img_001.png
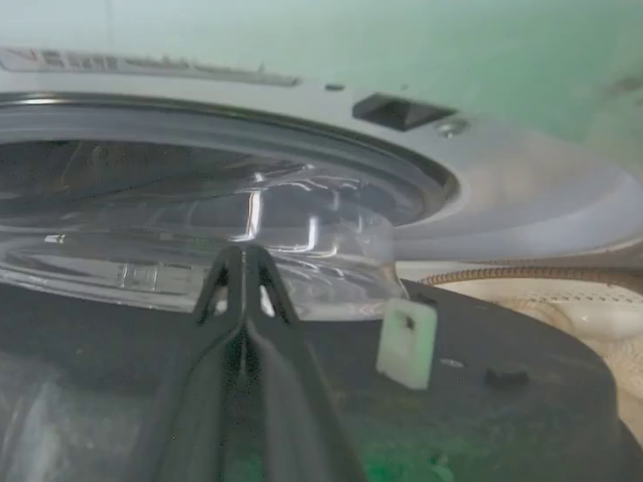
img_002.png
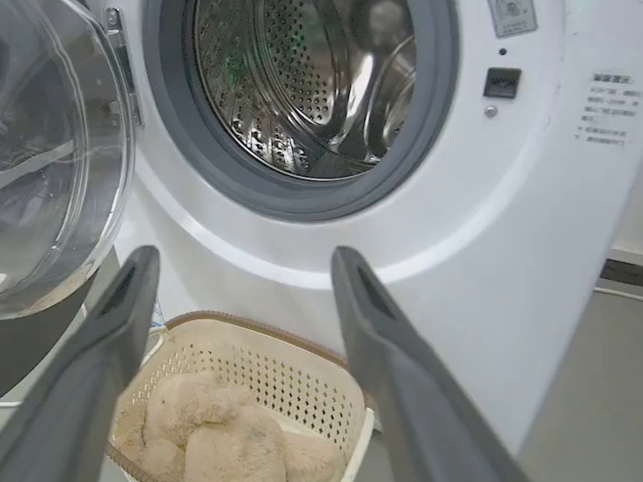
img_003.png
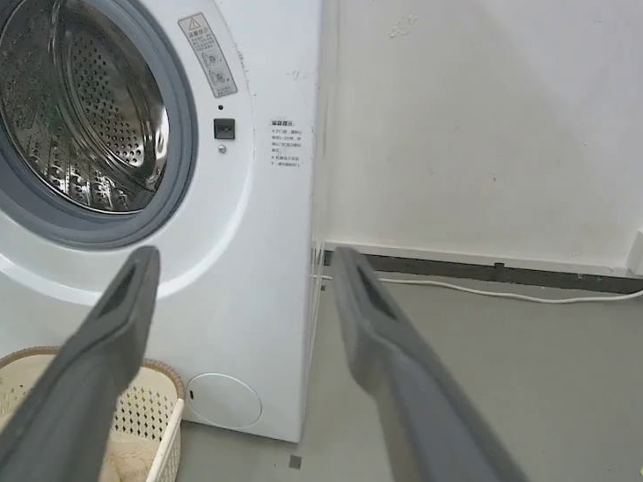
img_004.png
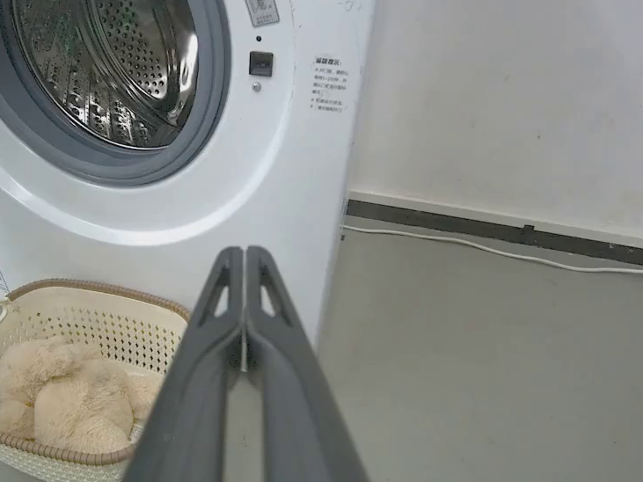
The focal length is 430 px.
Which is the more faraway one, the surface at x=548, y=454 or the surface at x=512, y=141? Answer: surface at x=512, y=141
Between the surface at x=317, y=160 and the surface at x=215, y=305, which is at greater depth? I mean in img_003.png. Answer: surface at x=215, y=305
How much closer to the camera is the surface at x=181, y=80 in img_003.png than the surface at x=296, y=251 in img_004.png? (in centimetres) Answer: 8.1
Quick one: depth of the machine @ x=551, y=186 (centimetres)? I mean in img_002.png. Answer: 35.6
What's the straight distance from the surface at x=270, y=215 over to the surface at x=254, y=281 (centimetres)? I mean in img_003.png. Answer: 8.9
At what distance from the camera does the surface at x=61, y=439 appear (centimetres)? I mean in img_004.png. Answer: 46.0
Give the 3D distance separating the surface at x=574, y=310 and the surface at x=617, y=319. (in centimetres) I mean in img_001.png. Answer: 3.9
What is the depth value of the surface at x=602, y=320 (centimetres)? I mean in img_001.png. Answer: 50.0
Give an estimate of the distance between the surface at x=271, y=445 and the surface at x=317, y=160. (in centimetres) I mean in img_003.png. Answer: 46.3
